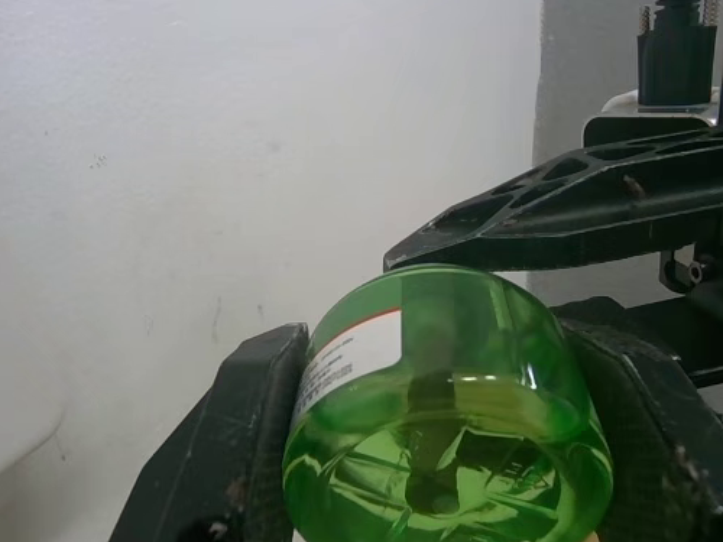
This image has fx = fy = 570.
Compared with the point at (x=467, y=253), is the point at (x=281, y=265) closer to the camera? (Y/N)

N

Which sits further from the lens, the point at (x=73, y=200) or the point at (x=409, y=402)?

the point at (x=73, y=200)

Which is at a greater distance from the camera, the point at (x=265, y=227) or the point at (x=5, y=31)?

the point at (x=265, y=227)

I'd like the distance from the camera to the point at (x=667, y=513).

5.9 cm

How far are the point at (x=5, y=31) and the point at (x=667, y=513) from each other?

25.2 cm

